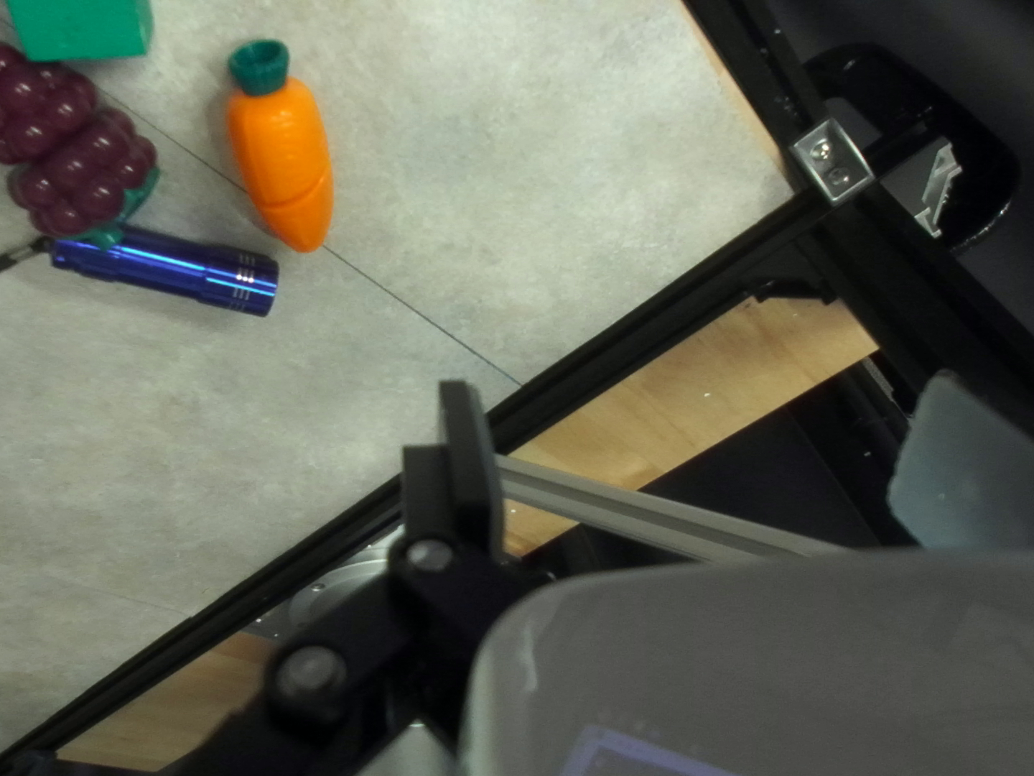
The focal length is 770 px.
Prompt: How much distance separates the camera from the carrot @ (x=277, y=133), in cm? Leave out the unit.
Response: 26.5

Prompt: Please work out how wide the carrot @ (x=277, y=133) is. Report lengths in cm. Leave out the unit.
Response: 3.2

